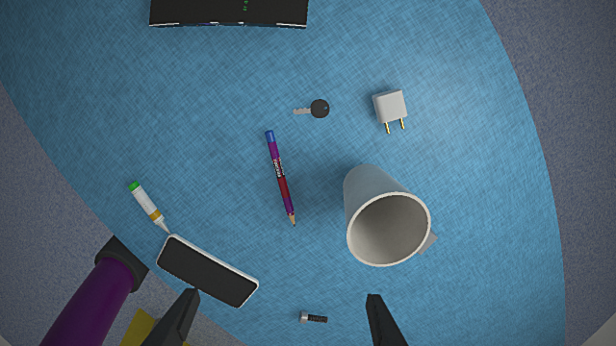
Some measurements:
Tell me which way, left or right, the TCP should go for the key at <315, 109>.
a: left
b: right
b
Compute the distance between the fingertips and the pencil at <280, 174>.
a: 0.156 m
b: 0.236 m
b
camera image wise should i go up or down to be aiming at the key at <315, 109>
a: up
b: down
a
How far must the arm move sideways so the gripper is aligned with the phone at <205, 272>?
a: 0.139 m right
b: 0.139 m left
b
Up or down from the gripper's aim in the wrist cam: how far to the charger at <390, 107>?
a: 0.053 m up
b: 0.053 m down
a
